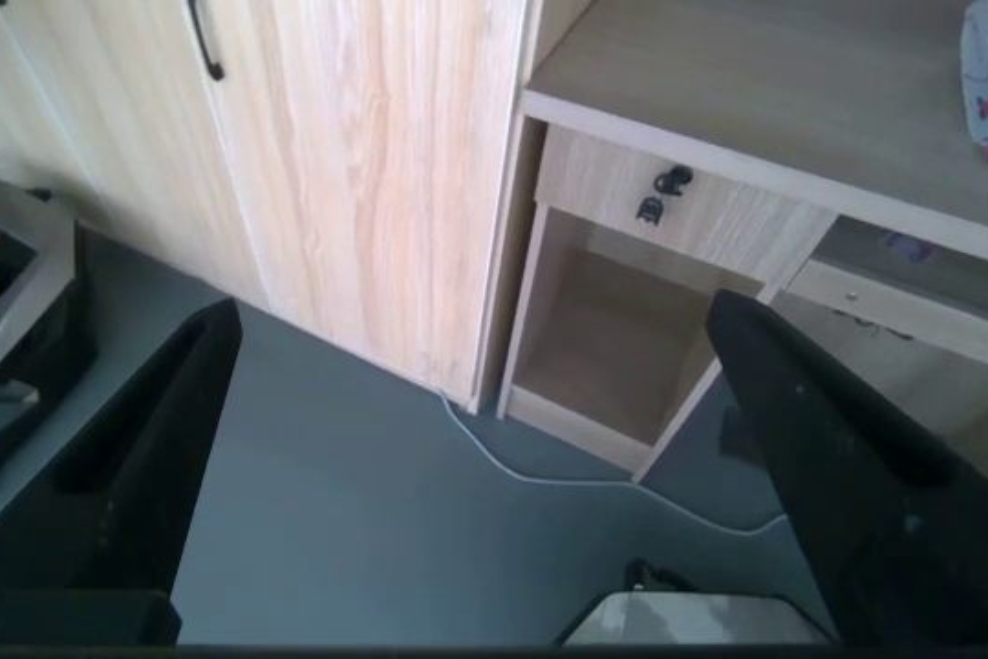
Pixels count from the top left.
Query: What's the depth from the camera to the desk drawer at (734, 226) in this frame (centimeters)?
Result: 64.7 cm from the camera.
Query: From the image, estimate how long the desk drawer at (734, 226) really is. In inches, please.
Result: About 11.8 in.
